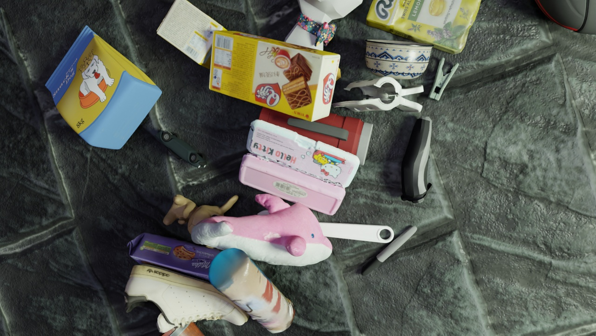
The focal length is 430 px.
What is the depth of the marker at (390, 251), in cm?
81.2
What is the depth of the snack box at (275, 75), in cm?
74.7
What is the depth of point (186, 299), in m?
0.759
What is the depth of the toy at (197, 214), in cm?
82.5
